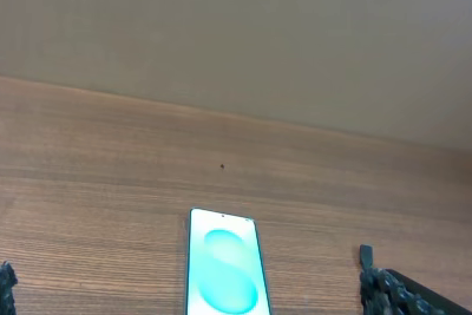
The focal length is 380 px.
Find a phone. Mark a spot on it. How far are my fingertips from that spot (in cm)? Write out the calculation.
Where the fingertips would meet: pixel (191, 286), depth ≈ 9.5 cm
Phone: pixel (227, 302), depth ≈ 30.1 cm
Ahead = object depth - fingertip depth = 30.1 - 9.5 = 20.6 cm
Right of the fingertips ≈ 2.6 cm
Down from the fingertips ≈ 8.6 cm
Total distance = √(ahead² + right² + down²) = √(20.6² + 2.6² + 8.6²) = 22.5 cm
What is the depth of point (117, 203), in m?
0.385
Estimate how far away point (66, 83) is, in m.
0.595
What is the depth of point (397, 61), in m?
0.633
